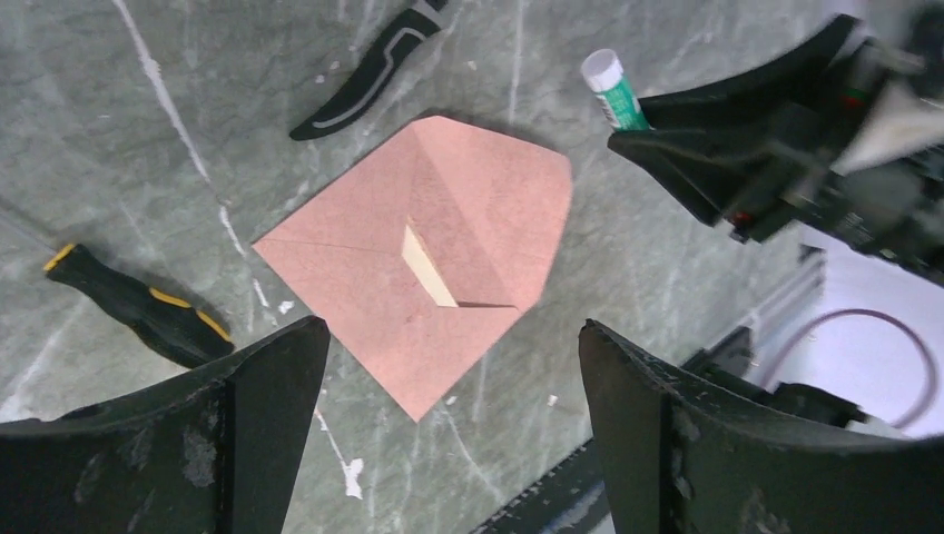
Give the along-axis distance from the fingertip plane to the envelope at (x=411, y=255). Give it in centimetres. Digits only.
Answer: 11.3
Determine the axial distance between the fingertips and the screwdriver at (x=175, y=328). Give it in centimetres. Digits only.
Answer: 3.4
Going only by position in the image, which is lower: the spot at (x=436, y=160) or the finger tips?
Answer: the finger tips
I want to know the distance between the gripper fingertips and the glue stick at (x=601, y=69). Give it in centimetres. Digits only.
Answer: 17.7
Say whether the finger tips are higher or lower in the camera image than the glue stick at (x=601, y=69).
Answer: lower
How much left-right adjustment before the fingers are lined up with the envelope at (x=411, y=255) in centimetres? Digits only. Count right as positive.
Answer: -3.2
